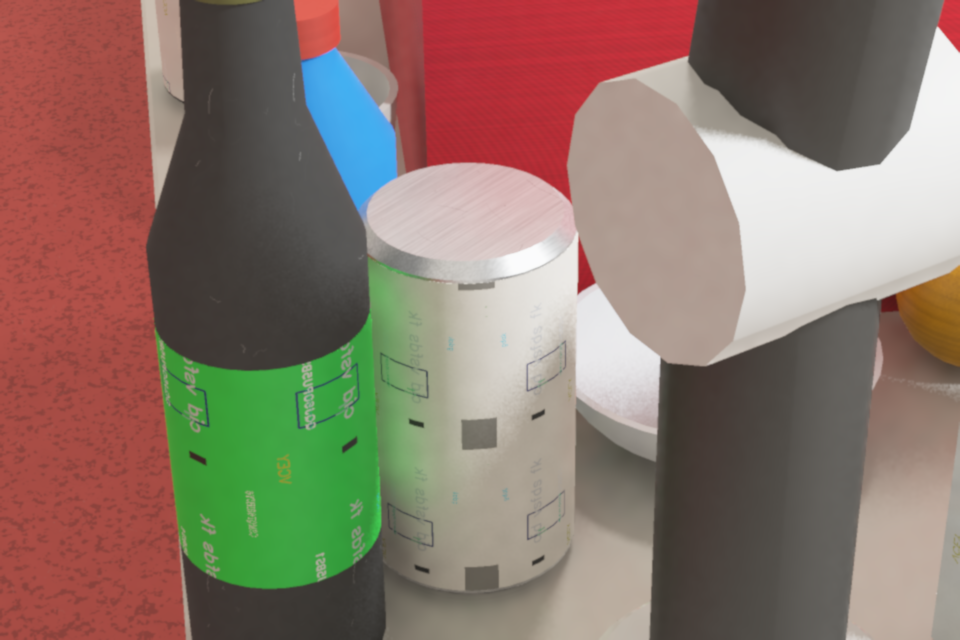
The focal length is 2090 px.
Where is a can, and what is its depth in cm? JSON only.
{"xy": [473, 374], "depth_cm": 60.6}
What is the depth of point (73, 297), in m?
2.01
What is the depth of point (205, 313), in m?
0.55
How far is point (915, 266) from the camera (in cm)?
47.8
